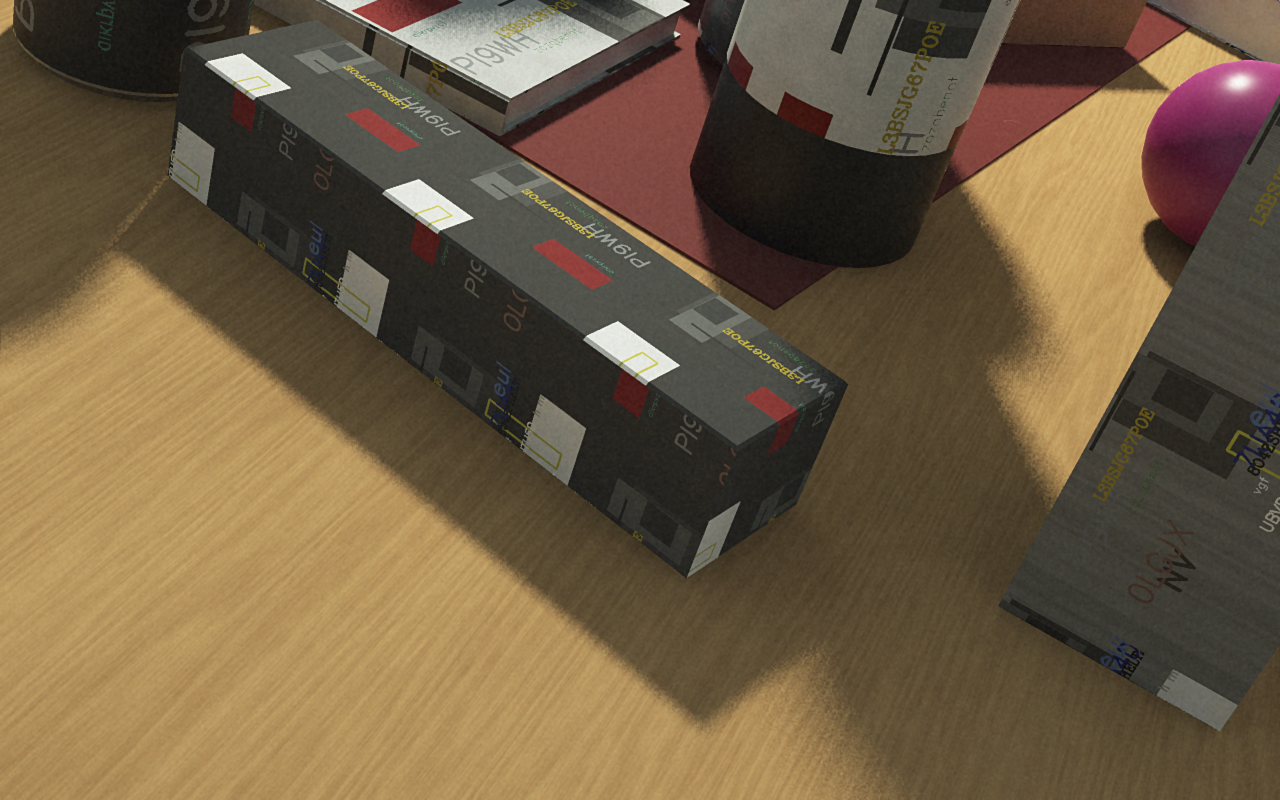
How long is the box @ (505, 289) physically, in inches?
I make the box @ (505, 289) about 7.6 inches.
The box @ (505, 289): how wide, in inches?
Around 2.3 inches across.
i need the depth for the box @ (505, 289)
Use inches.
It's 15.6 inches away.
